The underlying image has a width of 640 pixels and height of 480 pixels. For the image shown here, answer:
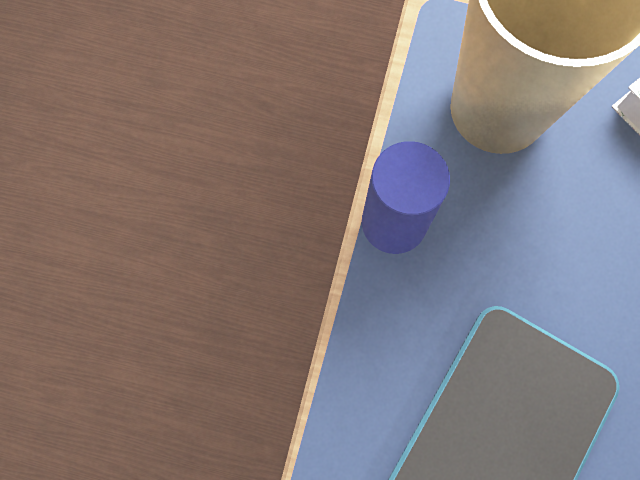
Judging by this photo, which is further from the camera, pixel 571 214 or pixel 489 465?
pixel 571 214

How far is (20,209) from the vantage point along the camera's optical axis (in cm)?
113.3

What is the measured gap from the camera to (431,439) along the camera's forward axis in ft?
1.149

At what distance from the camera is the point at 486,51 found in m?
0.308

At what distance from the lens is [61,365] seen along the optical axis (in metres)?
1.072

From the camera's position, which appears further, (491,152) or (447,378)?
(491,152)

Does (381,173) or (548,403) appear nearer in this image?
(381,173)

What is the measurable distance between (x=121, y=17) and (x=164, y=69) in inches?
4.69

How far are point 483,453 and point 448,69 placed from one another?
0.201 metres

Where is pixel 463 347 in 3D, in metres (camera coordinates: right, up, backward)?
(0.069, -0.052, -0.363)

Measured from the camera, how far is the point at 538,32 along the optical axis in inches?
14.73

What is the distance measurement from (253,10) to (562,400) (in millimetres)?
1006

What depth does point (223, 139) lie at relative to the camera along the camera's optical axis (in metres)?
1.167

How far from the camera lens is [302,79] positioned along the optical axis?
1196 millimetres

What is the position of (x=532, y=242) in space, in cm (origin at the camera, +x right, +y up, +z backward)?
(10.8, -0.1, -38.5)

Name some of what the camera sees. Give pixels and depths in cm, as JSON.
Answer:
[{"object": "cylinder", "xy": [404, 196], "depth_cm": 32.1}]

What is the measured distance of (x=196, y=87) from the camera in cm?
119.0

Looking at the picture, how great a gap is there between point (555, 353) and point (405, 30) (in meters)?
0.191
